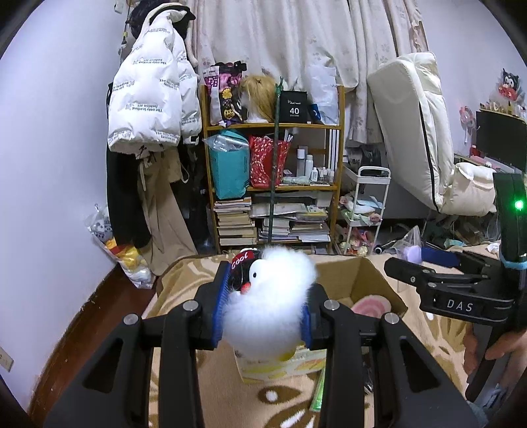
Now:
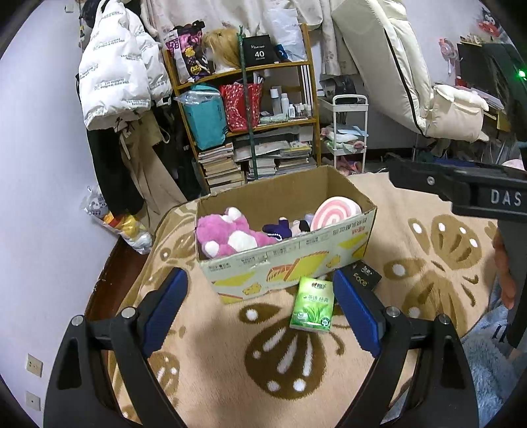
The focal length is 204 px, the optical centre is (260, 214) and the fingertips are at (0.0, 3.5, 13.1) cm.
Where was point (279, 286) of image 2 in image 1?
[302, 372]
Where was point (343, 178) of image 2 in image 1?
[376, 272]
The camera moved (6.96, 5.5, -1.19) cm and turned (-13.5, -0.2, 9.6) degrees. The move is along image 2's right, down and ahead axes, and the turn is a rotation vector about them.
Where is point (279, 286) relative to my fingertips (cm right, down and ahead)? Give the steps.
Match in image 1: (302, 372)
Lens distortion: too large to triangulate
Depth ~ 28.8 cm
Right of the camera ~ 2.8 cm
Down from the camera ~ 10.6 cm
From the fingertips = (right, down, depth) - fingertips = (2.8, 10.6, 28.8) - (0.0, 3.5, 13.1) = (2.8, 7.1, 15.7) cm
If I closed now, would that point be between the fingertips? no
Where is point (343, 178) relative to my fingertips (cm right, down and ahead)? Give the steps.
Match in image 1: (376, 272)
Lens distortion: too large to triangulate
Depth ~ 31.5 cm
Right of the camera ~ 13.7 cm
Down from the camera ~ -6.0 cm
From the fingertips = (right, down, depth) - fingertips = (13.7, -6.0, 31.5) - (0.0, 3.5, 13.1) = (13.7, -9.5, 18.4) cm
If I closed now, would that point be between the fingertips? no
